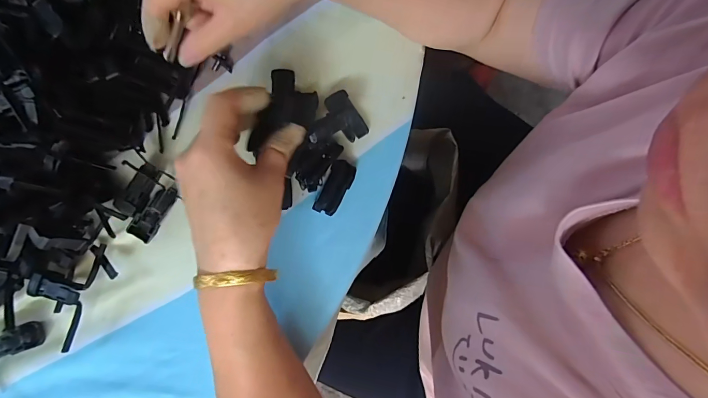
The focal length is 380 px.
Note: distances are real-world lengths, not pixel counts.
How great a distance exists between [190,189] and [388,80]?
20.8cm

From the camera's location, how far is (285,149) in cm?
25.8

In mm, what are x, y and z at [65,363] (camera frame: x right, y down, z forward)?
(-233, 133, 299)

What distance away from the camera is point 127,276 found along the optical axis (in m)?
0.312

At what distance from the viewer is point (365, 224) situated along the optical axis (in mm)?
321

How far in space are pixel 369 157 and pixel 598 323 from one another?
200mm

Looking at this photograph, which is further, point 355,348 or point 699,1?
point 355,348

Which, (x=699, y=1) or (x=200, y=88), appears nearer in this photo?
(x=699, y=1)

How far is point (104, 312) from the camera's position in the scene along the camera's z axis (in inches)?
12.04

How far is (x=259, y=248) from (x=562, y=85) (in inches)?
10.31

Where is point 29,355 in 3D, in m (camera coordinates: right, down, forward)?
(-0.259, 0.124, 0.293)

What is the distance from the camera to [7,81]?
0.266 m

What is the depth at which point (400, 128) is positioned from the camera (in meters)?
0.335

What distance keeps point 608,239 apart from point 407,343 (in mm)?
452

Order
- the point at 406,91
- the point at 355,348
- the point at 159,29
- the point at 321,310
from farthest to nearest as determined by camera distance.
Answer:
the point at 355,348, the point at 406,91, the point at 321,310, the point at 159,29

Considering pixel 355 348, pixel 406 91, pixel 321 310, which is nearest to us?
pixel 321 310

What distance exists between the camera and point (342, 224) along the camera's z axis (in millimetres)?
319

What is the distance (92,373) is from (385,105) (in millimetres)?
331

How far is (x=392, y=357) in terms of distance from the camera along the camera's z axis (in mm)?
616

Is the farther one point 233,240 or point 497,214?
point 497,214

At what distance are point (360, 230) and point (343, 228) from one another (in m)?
0.015

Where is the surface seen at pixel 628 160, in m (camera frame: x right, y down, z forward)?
(0.151, -0.022, 0.216)

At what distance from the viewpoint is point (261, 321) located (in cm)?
24.2
